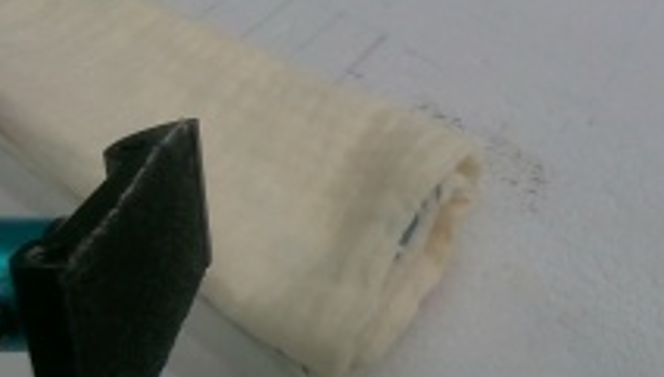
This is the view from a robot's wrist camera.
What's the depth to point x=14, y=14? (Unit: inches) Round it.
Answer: 8
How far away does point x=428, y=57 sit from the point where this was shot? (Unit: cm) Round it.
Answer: 23
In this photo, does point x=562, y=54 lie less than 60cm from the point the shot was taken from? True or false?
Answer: true
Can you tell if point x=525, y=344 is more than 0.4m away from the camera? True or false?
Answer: false
